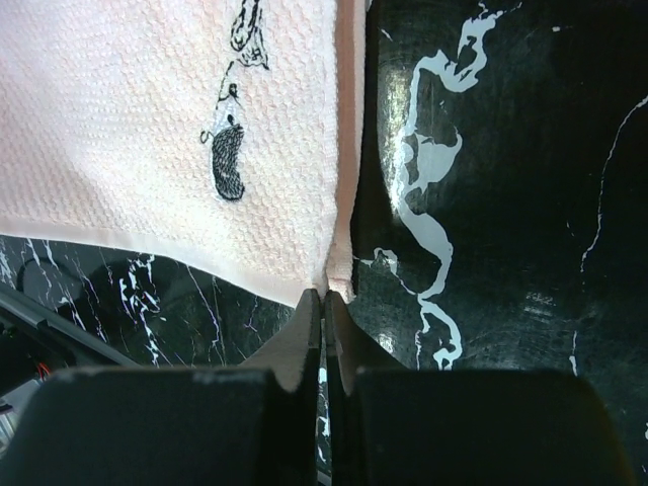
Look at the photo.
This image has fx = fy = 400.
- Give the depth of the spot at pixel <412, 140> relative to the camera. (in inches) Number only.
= 5.4
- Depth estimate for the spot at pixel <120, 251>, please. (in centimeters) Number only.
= 27.5
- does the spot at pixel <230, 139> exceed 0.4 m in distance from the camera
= no
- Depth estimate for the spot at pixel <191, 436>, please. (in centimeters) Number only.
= 3.1
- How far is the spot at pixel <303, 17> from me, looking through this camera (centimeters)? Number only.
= 13.5
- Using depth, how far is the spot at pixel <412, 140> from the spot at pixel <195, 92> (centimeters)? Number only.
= 9.8
